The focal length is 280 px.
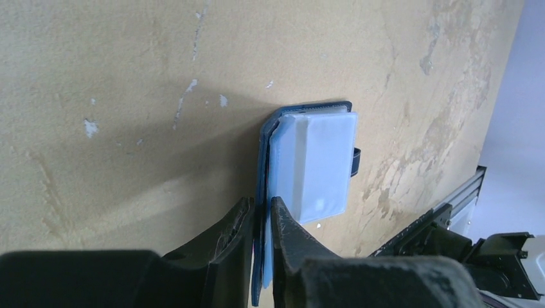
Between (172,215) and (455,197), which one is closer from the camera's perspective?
(172,215)

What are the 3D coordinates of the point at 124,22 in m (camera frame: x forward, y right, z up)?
(0.125, -0.069, 0.061)

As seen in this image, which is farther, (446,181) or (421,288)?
(446,181)

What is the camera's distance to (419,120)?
0.35 metres

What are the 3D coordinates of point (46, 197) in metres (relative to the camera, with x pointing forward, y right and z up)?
(0.124, -0.105, -0.019)

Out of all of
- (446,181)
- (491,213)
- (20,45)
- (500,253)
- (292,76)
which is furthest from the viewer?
(491,213)

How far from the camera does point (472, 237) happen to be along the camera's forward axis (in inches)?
26.84

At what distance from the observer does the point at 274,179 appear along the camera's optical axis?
0.506ft

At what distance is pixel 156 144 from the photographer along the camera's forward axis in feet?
0.49

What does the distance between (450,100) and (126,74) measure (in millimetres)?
424

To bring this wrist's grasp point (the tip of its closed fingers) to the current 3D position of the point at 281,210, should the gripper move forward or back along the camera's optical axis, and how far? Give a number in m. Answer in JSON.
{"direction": "back", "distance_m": 0.032}

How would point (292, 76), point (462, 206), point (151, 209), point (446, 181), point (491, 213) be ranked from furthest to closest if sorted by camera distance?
point (491, 213) → point (462, 206) → point (446, 181) → point (292, 76) → point (151, 209)

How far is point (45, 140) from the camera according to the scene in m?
0.12

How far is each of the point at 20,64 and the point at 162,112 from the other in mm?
57

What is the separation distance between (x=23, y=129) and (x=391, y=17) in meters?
0.28

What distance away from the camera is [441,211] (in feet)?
1.64

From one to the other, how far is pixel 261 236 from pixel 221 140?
0.213ft

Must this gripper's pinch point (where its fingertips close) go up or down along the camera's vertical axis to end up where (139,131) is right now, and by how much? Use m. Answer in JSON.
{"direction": "up", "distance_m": 0.038}

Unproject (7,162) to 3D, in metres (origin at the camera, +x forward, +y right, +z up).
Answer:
(0.113, -0.111, -0.002)

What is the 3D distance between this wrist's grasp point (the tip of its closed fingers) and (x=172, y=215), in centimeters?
6.0

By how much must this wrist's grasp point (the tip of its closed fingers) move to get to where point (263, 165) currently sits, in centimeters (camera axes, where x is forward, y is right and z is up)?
(0.7, 0.0, 2.0)

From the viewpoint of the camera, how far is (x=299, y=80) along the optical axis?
0.20 m

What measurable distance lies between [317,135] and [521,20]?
23.15 inches

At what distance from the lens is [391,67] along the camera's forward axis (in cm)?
27.6

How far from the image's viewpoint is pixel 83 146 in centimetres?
12.8

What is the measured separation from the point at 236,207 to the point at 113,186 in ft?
0.23

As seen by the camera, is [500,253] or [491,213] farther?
[491,213]
